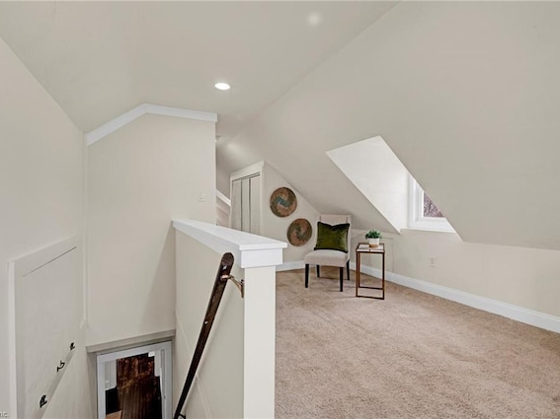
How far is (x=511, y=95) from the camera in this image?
1.87m

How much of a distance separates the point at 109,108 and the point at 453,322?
367 cm

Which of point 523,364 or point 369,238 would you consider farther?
point 369,238

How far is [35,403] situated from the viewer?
1.58 meters

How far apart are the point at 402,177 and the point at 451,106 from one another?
2198mm

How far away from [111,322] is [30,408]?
1739 millimetres

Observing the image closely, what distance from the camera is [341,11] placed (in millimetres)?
1732

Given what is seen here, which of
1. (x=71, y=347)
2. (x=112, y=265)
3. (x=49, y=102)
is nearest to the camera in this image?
(x=49, y=102)

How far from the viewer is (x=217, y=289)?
1470mm

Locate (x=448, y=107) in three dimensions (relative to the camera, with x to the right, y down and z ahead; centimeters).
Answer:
(123, -74, 222)

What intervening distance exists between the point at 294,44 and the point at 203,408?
2506 mm

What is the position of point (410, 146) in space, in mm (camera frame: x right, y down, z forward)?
(1211, -586, 2845)

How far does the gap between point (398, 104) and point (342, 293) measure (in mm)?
2412

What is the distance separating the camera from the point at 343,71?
8.07 ft

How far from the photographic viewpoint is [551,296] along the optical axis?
2.68m

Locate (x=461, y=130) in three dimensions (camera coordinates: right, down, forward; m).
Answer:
(1.37, -0.60, 2.30)

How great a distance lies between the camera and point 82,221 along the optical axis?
9.61 feet

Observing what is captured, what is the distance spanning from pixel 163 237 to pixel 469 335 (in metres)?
3.07

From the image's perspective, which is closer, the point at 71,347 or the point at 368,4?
the point at 368,4

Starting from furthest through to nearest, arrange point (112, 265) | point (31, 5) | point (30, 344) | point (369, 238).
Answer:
point (369, 238), point (112, 265), point (30, 344), point (31, 5)

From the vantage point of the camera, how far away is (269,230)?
5.38m

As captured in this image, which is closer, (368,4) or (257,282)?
(257,282)

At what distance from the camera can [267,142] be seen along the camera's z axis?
4.62 meters
